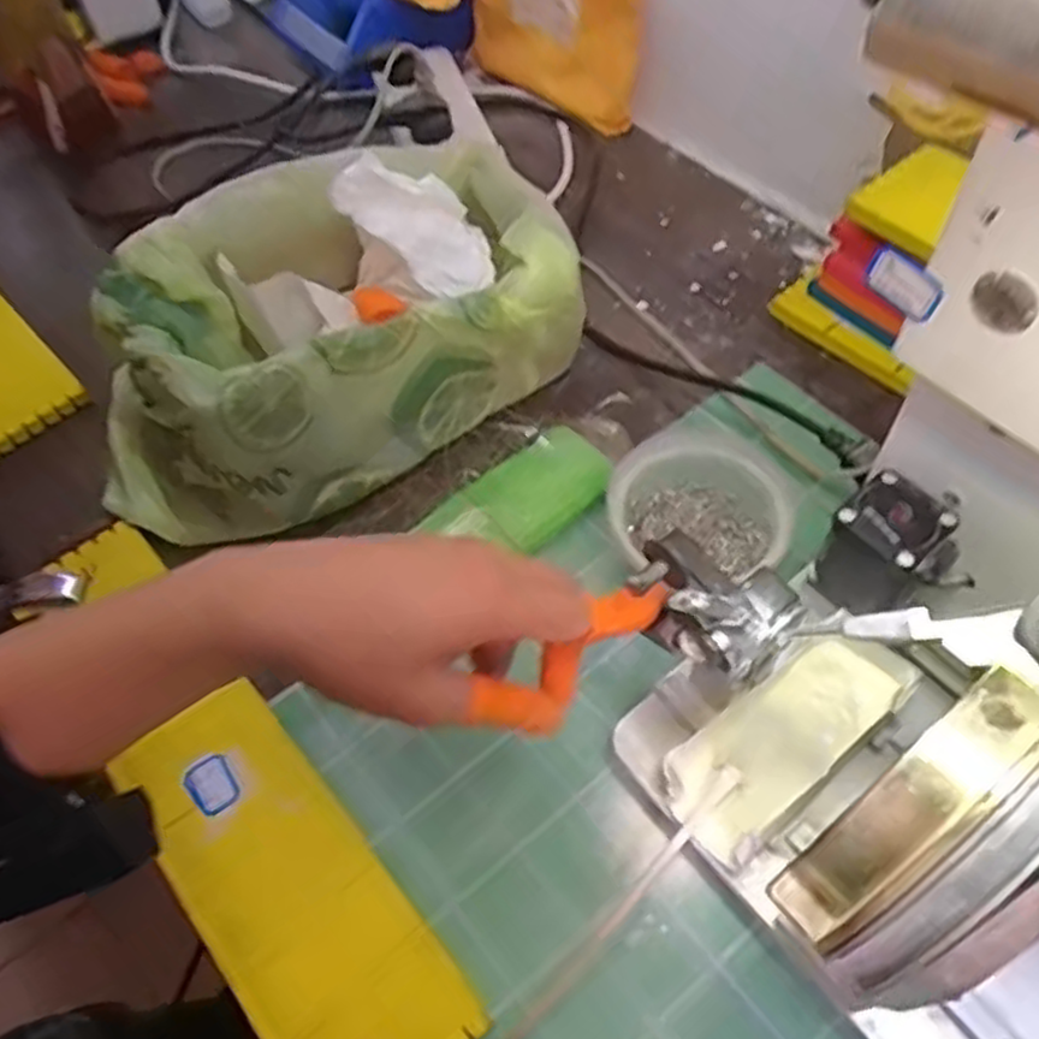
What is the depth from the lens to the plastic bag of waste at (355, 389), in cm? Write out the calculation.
Edges: (103, 494), (578, 257)
Real size across the line of sight ~ 32.7 cm
Size in pixels = sqrt((578 - 103)**2 + (494 - 257)**2) = 531 px
Focal length ~ 870 px
Depth = focal length * real size / size in pixels = 870 * 32.7 / 531 = 53.6 cm
